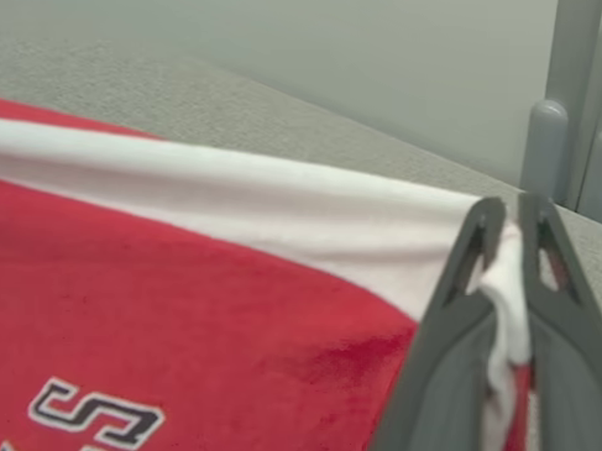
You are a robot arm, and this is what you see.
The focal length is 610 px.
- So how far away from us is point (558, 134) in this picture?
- 20.4 in
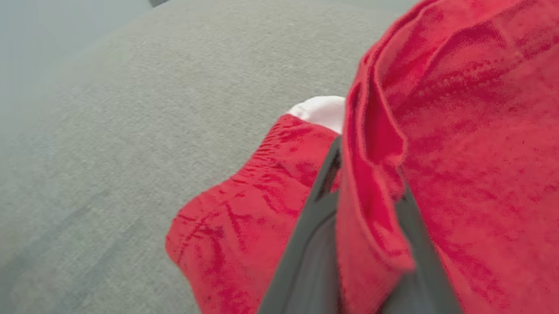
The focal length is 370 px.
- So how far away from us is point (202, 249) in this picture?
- 6.9 in
